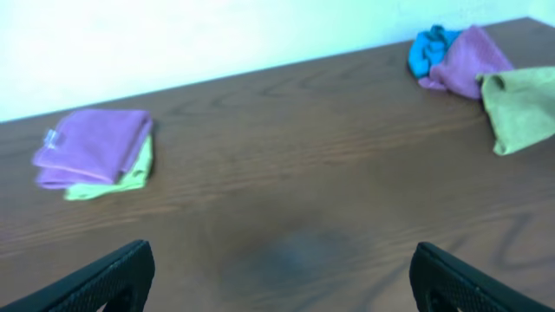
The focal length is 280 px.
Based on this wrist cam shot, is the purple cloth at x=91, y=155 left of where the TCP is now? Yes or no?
Yes

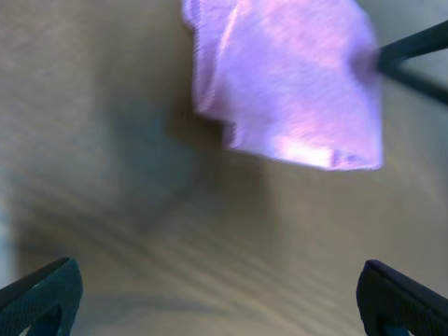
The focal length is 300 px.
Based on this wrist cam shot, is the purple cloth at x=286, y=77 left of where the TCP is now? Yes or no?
No

